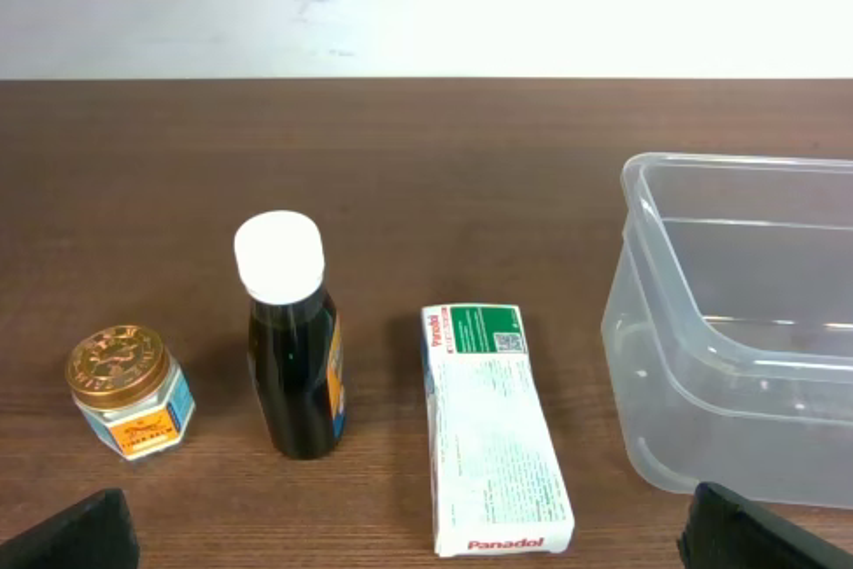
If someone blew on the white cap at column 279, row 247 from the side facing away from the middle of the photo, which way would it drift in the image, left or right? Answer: right
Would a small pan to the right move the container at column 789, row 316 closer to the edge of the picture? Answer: no
